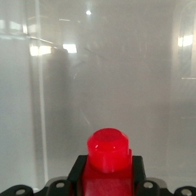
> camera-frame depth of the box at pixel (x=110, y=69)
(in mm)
249 millimeters
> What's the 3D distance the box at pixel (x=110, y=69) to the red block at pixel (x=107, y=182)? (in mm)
146 millimeters
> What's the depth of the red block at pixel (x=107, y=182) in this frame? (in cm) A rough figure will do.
13 centimeters
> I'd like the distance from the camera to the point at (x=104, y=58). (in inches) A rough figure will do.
10 inches
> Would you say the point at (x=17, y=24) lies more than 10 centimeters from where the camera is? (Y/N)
Y
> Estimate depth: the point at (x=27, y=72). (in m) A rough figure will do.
0.26 meters
